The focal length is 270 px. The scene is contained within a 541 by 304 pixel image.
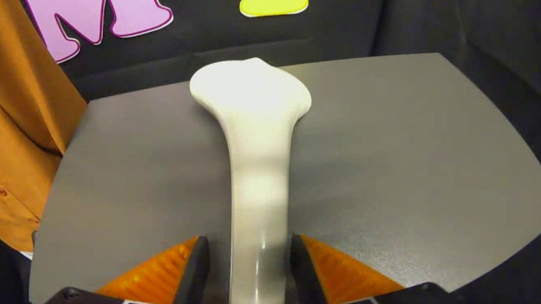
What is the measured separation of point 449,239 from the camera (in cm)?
15.3

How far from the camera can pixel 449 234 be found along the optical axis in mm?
155

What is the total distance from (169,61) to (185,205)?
1.742ft

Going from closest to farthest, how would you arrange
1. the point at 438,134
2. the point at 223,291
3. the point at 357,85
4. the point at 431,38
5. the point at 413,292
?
the point at 413,292, the point at 223,291, the point at 438,134, the point at 357,85, the point at 431,38

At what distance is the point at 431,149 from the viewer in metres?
0.203

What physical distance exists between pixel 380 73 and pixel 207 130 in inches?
8.09

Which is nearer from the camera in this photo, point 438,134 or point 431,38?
point 438,134

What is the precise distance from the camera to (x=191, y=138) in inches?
9.49

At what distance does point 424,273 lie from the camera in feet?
0.467

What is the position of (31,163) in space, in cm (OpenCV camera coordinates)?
(-25.0, 2.3, 19.8)

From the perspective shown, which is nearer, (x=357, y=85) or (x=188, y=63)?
(x=357, y=85)

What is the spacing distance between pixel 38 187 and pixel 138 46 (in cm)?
47.4

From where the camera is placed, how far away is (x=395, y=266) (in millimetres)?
150

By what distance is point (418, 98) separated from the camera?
0.804 ft

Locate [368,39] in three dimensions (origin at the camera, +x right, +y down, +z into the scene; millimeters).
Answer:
(294, -368, 683)

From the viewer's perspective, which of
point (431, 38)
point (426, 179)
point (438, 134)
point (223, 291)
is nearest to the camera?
point (223, 291)

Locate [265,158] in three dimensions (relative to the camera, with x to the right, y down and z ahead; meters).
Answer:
(-0.004, 0.005, 0.187)

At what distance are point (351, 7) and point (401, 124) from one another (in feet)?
1.770

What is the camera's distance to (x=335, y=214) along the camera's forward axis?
0.182 m

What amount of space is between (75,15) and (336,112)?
627mm

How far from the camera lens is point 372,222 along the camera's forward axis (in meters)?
0.173

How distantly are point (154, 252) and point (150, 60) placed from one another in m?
0.573
